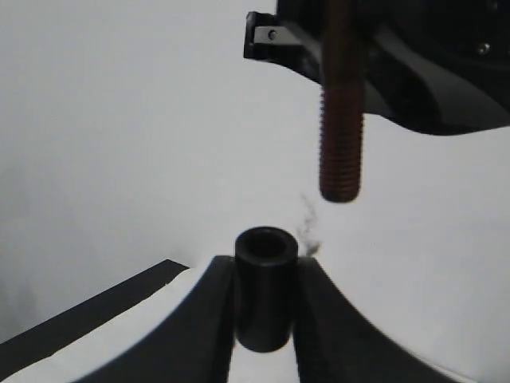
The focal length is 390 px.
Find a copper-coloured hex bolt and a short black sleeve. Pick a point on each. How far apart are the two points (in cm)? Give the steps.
Copper-coloured hex bolt: pixel (342, 120), depth ≈ 8.8 cm
Short black sleeve: pixel (264, 299), depth ≈ 10.5 cm
Difference across the image ≈ 4.9 cm
Depth difference = 10.5 - 8.8 = 1.7 cm
Distance = √(difference across the image² + depth difference²) = √(4.9² + 1.7²) = 5.2 cm
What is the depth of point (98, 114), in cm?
83.8
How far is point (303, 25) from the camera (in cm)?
8.4
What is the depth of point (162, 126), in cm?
77.4
